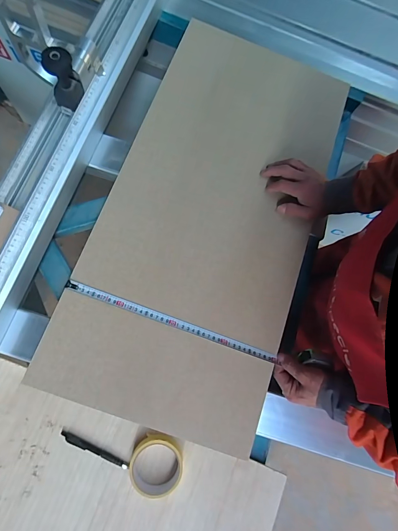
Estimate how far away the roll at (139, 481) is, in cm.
52.7
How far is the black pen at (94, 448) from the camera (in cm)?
53.4
